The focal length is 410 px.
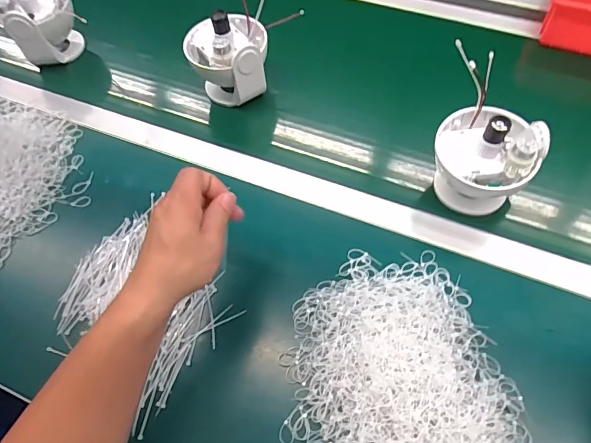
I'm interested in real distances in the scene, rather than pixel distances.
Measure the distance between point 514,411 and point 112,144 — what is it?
0.607 meters

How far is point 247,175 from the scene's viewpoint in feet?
2.030

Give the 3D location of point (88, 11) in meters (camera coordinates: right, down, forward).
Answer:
(-0.325, -0.325, 0.697)

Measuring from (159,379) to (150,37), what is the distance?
22.22 inches

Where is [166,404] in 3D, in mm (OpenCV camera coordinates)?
(-134, 193, 418)

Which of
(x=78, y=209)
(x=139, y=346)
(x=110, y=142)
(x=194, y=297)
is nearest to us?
(x=139, y=346)

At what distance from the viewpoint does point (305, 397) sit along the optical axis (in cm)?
40.6

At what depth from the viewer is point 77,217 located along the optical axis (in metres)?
0.552

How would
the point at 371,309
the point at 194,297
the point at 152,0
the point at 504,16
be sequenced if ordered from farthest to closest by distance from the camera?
the point at 504,16
the point at 152,0
the point at 194,297
the point at 371,309

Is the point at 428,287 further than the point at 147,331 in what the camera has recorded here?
Yes

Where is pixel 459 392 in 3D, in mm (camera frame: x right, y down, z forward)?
(160, 167, 380)

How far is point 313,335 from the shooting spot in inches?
17.10

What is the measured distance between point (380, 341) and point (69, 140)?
52.7cm

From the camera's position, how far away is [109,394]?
0.321 meters

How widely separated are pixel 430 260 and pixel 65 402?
0.388 meters

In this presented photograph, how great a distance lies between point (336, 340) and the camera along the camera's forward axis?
420 millimetres

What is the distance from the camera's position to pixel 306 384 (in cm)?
41.1

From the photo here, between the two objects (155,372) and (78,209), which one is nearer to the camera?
(155,372)

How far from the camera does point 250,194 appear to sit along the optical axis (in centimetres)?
52.8

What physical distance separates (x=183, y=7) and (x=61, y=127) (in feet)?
0.918

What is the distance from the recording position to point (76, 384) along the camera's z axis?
0.304 metres

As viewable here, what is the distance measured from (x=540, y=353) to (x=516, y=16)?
628mm

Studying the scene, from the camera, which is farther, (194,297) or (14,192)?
(14,192)
